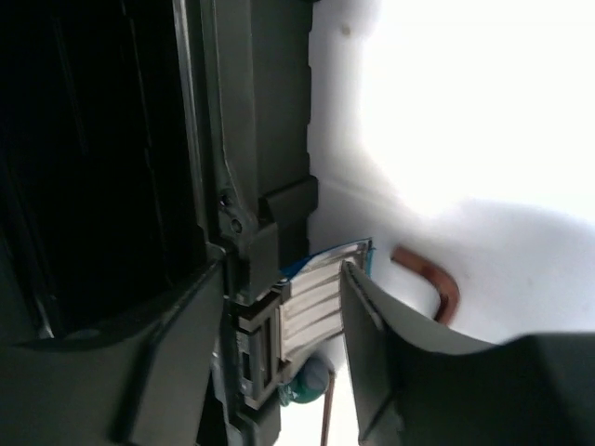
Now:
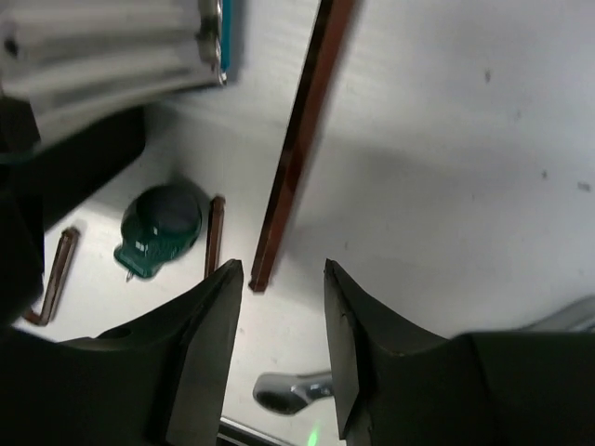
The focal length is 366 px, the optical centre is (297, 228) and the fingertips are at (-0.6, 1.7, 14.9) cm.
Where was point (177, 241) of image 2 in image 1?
[314, 393]
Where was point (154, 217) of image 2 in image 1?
[305, 382]
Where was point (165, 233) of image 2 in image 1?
[309, 389]
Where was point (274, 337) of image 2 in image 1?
out of view
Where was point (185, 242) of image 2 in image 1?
[318, 394]
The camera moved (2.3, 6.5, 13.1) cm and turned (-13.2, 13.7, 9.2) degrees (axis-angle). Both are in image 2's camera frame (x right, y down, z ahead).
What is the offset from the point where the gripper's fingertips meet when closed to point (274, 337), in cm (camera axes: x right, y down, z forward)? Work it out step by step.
Match in image 1: out of view, so can't triangulate
Estimated depth ≈ 23.0 cm
Right of the camera = (x − centre x) × depth / focal length = (274 − 297) × 23.0 / 366 = -1.4 cm
Down from the camera = (y − centre y) × depth / focal length = (337 − 228) × 23.0 / 366 = 6.8 cm
Offset = (right, down, depth) − fingertips = (-1.4, 6.8, 23.0) − (-0.6, 1.7, 14.9) = (-0.8, 5.1, 8.1) cm
Between the fingers? no
